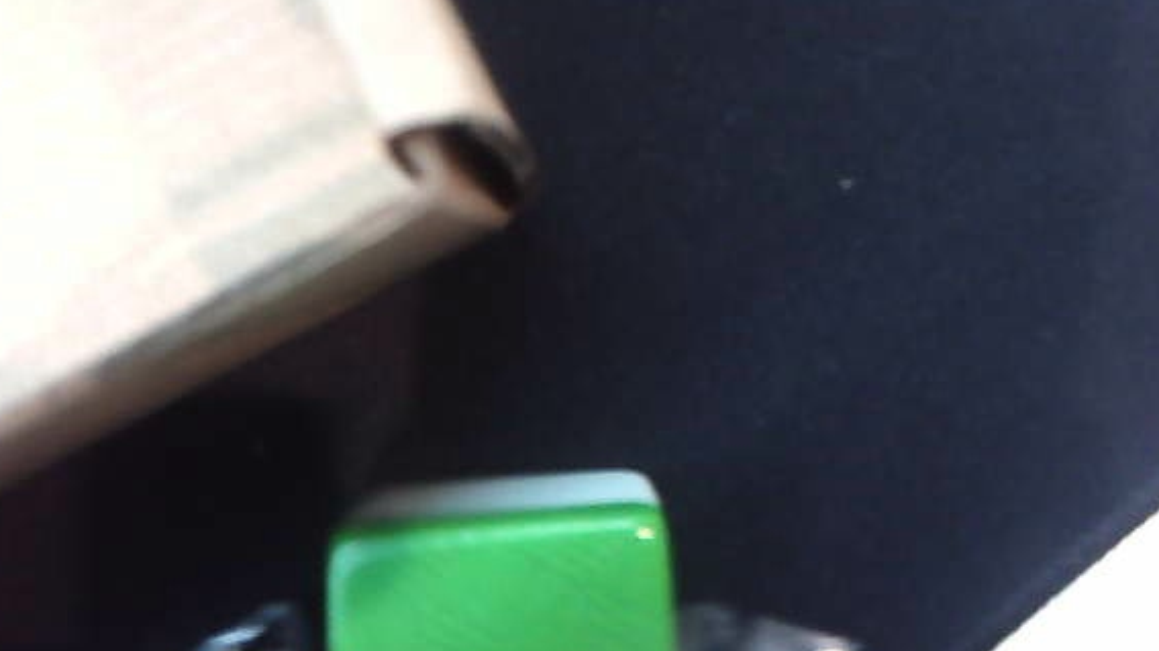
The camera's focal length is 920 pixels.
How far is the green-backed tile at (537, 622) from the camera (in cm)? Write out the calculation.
True size: about 3.2 cm
Edges: (327, 622), (674, 622)
Apparent size = 674 - 327 = 347 px
Distance from the camera = focal length * true size / apparent size = 920 * 3.2 / 347 = 8.5 cm
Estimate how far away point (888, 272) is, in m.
0.11
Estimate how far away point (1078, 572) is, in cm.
11.1
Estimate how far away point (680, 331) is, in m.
0.11
